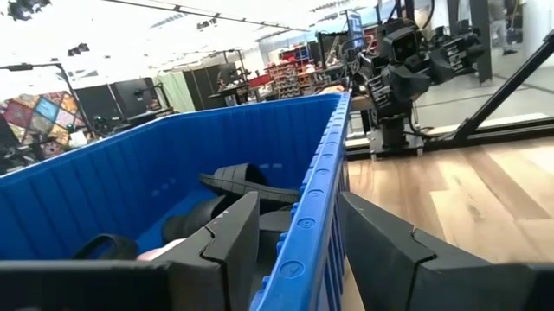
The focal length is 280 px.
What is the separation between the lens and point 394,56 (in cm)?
51.0

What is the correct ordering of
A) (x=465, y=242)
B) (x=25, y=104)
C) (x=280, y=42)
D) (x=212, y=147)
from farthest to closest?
(x=280, y=42) > (x=25, y=104) > (x=212, y=147) > (x=465, y=242)

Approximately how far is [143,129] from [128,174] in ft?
0.34

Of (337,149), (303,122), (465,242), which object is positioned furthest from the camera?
(303,122)

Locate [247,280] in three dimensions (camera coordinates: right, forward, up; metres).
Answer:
(-0.009, 0.082, -0.036)

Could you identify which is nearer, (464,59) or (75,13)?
(464,59)

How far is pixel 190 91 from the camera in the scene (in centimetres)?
586.6

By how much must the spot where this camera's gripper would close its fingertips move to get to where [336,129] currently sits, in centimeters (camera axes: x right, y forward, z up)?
(5.0, 18.6, 5.0)

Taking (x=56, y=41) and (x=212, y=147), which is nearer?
(x=212, y=147)

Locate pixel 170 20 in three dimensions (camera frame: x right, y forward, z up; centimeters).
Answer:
(-206.2, 526.2, 261.2)

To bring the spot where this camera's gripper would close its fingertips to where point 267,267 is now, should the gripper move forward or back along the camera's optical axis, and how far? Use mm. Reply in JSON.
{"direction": "forward", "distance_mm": 289}

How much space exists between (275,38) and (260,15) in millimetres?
537

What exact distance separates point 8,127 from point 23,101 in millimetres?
368

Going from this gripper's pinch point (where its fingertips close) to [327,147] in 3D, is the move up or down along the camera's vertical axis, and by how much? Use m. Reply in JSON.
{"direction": "up", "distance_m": 0.028}

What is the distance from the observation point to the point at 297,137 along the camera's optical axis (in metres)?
0.61

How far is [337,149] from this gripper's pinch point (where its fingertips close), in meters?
0.13

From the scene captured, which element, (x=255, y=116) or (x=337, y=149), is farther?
(x=255, y=116)

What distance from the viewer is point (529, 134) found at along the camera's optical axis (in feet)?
2.01

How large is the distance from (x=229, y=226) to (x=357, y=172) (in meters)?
0.63

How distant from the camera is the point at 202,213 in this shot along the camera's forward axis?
46.2 cm

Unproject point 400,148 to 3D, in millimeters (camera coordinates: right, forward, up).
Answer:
(300, 691, 25)

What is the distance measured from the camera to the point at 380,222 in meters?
0.08

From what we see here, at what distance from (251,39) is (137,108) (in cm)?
289.0

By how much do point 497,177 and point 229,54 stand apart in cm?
622.7

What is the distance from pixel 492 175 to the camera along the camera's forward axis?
50.7 cm

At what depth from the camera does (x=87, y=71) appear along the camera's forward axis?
13.517ft

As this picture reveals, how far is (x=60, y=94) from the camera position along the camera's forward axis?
3.57m
